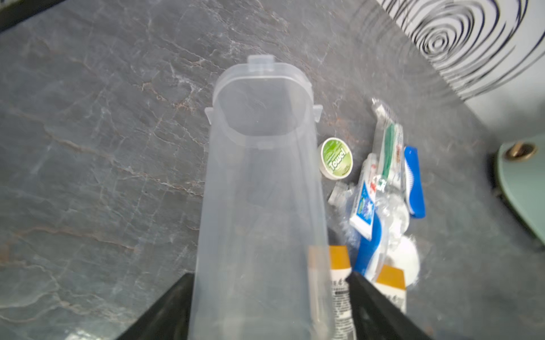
How much more must the gripper move forward for its fingers to be level with the toothpaste tube at pixel column 364, row 206? Tell me briefly.
=> Around 10.0 centimeters forward.
In which direction and by how much should the end effector translate sideways to align with the toothpaste tube at pixel column 364, row 206? Tell me briefly.
=> 9.8 centimeters to the right, more or less.
